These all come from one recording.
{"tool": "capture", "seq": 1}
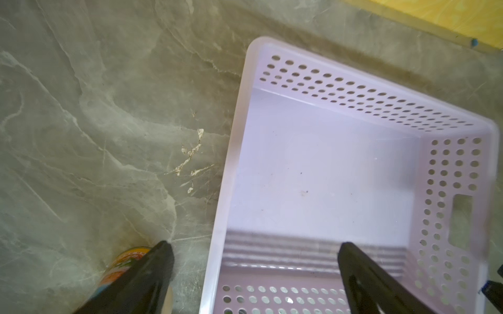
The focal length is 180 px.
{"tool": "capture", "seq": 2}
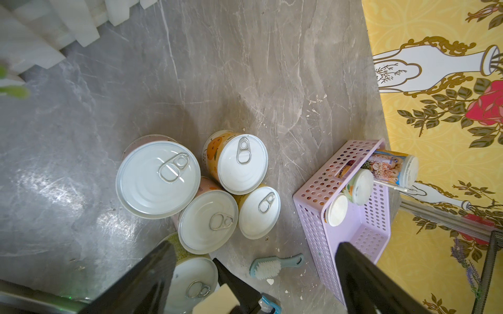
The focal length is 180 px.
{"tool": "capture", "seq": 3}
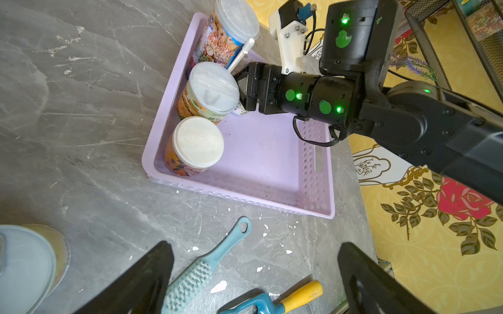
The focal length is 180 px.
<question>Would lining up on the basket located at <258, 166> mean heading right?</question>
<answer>yep</answer>
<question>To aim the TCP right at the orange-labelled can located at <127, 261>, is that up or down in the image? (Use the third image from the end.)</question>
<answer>down</answer>
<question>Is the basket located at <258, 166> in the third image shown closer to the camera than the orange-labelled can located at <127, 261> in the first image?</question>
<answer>nope</answer>
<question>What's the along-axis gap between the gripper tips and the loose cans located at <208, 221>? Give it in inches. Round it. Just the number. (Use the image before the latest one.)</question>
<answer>4</answer>
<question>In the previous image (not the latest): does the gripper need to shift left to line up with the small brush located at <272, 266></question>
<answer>nope</answer>
